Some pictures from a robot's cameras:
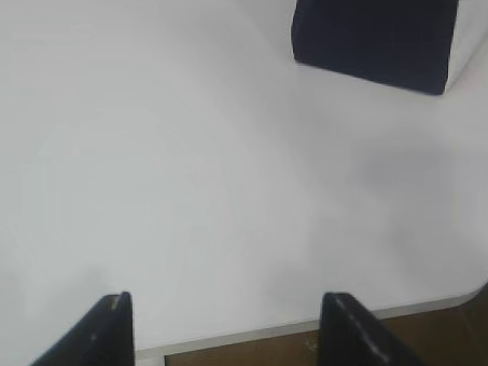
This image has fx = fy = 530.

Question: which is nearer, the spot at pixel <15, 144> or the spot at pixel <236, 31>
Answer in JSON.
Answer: {"answer": "spot at pixel <15, 144>"}

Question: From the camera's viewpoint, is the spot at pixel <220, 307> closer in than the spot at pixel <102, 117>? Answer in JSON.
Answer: {"answer": true}

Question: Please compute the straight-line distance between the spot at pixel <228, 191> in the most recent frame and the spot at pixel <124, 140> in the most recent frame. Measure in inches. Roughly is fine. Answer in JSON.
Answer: {"answer_in": 4}

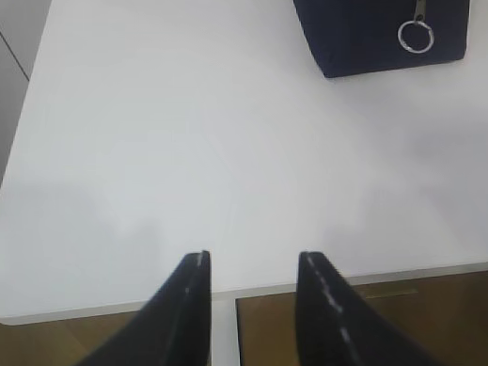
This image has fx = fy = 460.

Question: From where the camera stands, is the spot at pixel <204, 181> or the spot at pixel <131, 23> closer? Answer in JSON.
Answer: {"answer": "spot at pixel <204, 181>"}

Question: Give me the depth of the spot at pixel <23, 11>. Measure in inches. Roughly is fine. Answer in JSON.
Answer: {"answer_in": 31}

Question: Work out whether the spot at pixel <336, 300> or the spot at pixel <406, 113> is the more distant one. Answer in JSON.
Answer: {"answer": "spot at pixel <406, 113>"}

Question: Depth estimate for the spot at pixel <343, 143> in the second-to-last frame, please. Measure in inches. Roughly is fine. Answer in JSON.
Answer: {"answer_in": 17}

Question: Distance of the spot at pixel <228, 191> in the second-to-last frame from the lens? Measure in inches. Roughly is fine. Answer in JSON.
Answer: {"answer_in": 16}

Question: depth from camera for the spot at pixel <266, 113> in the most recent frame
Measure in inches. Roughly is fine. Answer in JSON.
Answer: {"answer_in": 17}

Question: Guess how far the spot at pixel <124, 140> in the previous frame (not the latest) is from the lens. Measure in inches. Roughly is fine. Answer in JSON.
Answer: {"answer_in": 17}

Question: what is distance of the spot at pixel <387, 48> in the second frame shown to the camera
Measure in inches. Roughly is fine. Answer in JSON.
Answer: {"answer_in": 17}

